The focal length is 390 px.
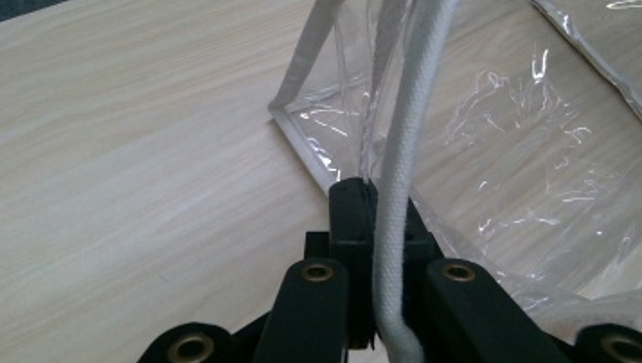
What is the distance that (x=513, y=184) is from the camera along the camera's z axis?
0.867 ft

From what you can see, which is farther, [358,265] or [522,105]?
[522,105]

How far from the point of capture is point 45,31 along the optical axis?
26.9 centimetres

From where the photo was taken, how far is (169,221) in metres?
0.233

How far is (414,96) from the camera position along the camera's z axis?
72 mm

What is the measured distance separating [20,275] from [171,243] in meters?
0.080

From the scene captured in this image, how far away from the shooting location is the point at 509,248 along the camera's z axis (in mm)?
248

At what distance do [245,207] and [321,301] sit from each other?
17.9 cm

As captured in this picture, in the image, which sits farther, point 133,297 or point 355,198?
point 133,297

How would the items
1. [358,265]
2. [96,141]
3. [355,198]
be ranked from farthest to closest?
[96,141] → [355,198] → [358,265]

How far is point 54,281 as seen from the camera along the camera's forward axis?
0.216 meters

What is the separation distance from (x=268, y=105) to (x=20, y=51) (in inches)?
6.51

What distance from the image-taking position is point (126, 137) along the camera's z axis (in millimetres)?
248

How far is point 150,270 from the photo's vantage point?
0.730 feet

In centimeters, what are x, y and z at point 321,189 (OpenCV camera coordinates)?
(0.0, 0.5, 24.9)

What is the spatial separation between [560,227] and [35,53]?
1.208 ft

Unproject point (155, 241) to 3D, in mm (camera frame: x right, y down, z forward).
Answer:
(-96, 35, 228)

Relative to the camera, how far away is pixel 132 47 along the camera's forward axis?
0.887ft

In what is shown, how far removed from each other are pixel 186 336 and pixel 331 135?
0.686ft

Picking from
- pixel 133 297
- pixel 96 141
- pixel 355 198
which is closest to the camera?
pixel 355 198

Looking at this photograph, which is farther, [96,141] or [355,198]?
[96,141]

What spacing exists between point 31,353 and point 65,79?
0.165m

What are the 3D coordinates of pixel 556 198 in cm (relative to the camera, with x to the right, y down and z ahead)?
(16.3, 1.2, 26.4)
